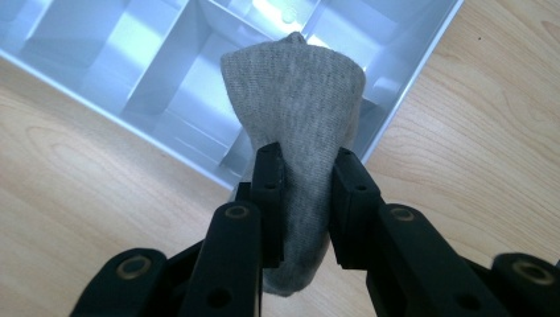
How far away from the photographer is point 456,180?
0.225 meters

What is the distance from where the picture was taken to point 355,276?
0.223 meters

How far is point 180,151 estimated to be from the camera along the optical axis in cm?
14.2

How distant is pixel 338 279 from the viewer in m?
0.222

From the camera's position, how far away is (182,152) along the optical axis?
143mm

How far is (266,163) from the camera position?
3.31 inches

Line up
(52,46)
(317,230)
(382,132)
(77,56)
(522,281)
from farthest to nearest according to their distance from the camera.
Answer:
(77,56)
(52,46)
(382,132)
(317,230)
(522,281)

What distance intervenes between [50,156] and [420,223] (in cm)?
24.8

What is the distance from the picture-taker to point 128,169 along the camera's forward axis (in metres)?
0.213

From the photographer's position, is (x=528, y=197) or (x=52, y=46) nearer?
(x=52, y=46)

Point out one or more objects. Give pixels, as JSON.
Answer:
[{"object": "grey sock", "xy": [297, 132]}]

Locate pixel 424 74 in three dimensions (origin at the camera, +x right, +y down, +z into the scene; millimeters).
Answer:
(112, -65, 221)

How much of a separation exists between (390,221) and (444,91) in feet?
0.649

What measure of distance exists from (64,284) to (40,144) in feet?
0.348

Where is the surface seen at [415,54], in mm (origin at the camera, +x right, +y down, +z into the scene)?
(73, -55, 153)

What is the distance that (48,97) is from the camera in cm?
20.8

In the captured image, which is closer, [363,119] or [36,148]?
[363,119]

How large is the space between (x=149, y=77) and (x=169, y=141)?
0.145 feet
